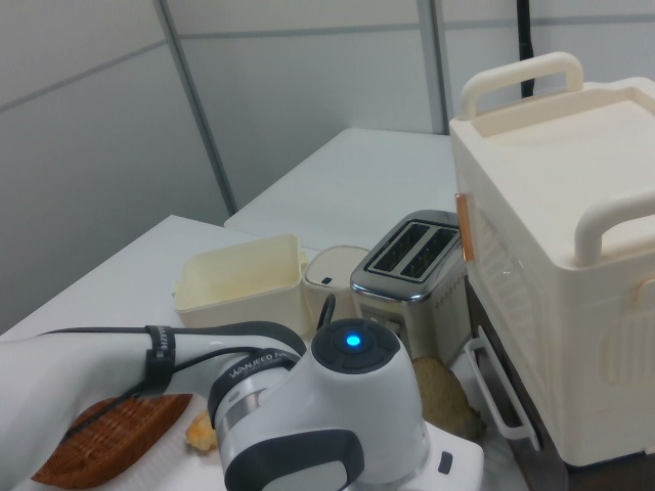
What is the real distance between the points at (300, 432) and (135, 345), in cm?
16.1
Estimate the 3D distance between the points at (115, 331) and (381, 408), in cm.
23.6
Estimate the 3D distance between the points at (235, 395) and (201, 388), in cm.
6.6
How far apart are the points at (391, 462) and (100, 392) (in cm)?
25.2
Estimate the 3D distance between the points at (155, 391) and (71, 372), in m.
0.11
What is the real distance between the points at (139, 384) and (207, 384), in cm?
6.0
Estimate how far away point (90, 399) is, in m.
0.51
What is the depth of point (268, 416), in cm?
48.9
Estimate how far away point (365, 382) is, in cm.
47.2
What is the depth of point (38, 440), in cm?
42.1
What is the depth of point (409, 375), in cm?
49.9
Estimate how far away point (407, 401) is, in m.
0.50
